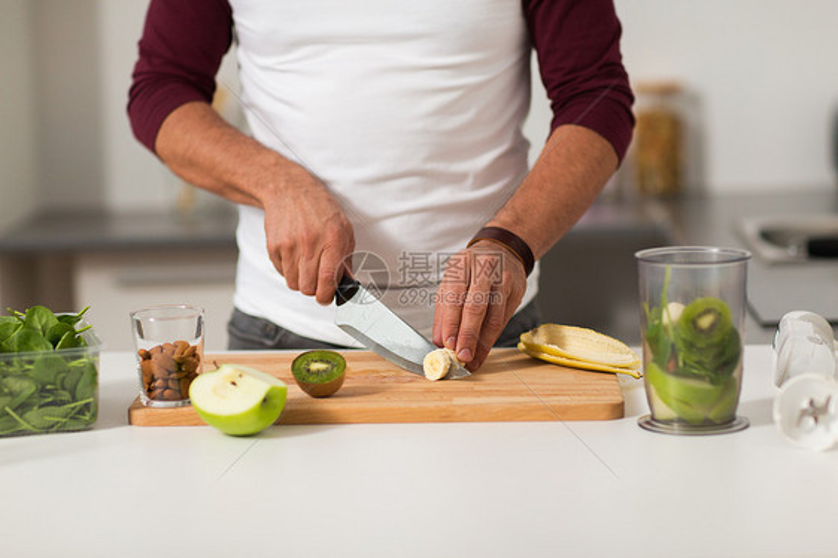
Question: Work out how far the glass jar on shelf is from the camera's viewpoint. Round it.
Answer: 2.7 m.

Question: Report the depth value at the glass of nuts. Round it.
Answer: 1.3 m.

Question: Which one is deeper in the image, pixel (x=655, y=88) or the kitchen knife?
Answer: Pixel (x=655, y=88).

Question: What's the range from the camera to the green apple? Round it.
Answer: 1.2 m.

Question: How much distance separates the camera from the banana peel? Round it.
Answer: 1.3 m.

Question: So which is further, pixel (x=87, y=354) or pixel (x=564, y=191)?
Answer: Pixel (x=564, y=191).

Question: Is pixel (x=225, y=409) at less than 2 m from the camera?
Answer: Yes.

